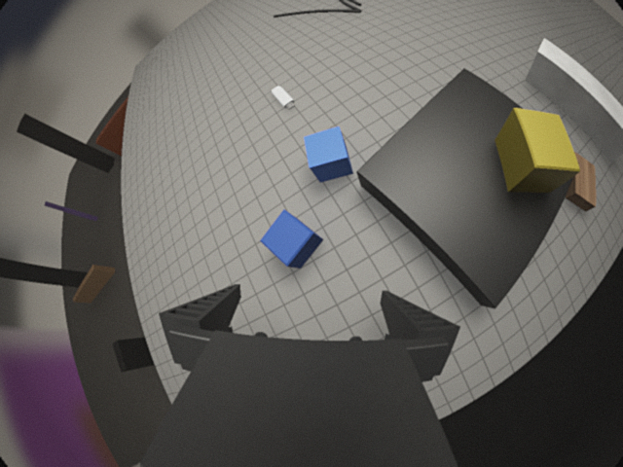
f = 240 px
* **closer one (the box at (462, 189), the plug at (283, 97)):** The box
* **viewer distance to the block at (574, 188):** 114 millimetres
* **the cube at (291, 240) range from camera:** 171 millimetres
